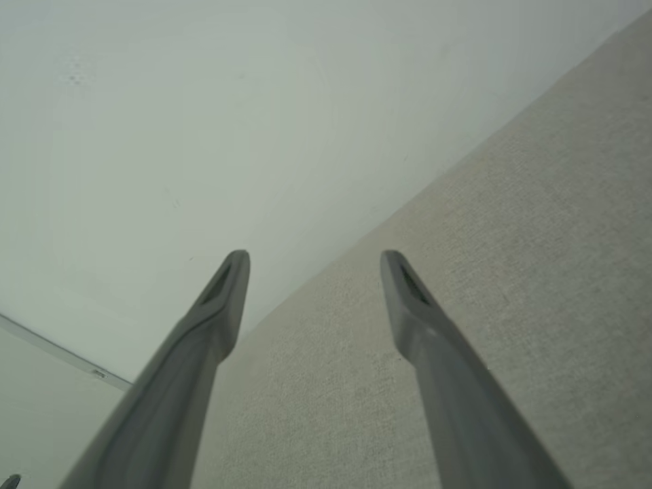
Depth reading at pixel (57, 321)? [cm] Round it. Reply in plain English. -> 92 centimetres from the camera.
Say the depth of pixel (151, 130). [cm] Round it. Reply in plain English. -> Maybe 60 centimetres.
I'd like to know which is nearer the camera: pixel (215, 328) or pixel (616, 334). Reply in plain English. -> Pixel (215, 328) sits closer.
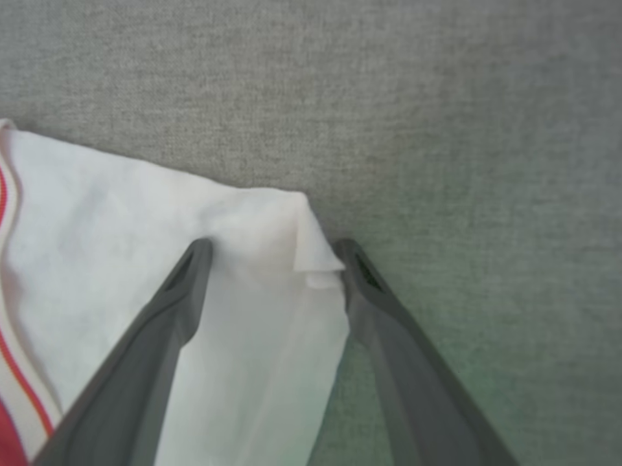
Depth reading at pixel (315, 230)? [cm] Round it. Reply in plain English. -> 9 centimetres from the camera.
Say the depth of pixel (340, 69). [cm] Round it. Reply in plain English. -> Maybe 9 centimetres.
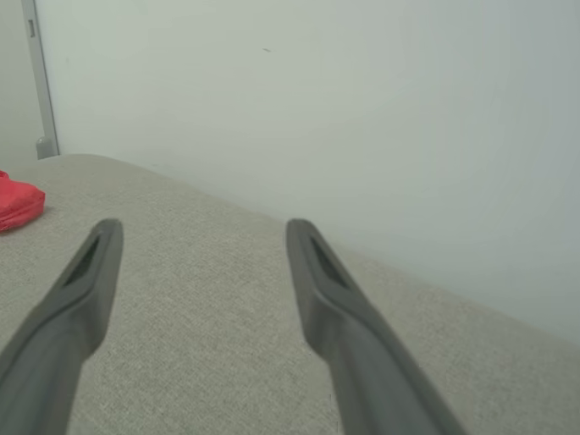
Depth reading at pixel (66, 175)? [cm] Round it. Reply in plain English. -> 52 centimetres from the camera.
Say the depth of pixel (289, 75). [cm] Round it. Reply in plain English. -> Maybe 61 centimetres.
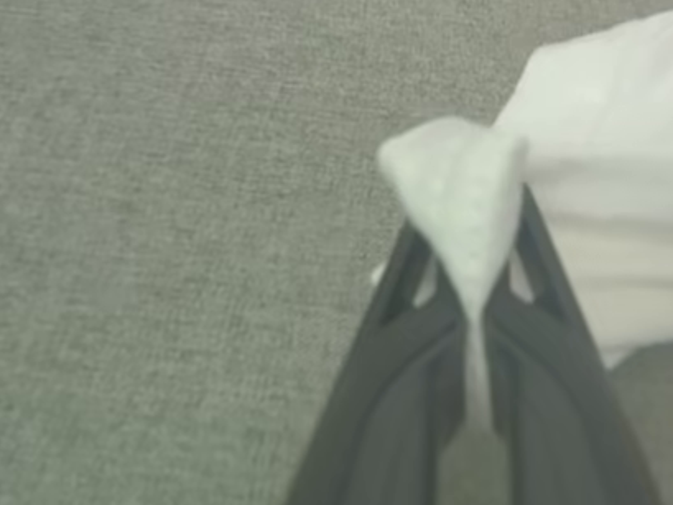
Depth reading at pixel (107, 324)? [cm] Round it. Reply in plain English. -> 16 centimetres from the camera.
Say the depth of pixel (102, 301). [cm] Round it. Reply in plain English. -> Maybe 16 centimetres.
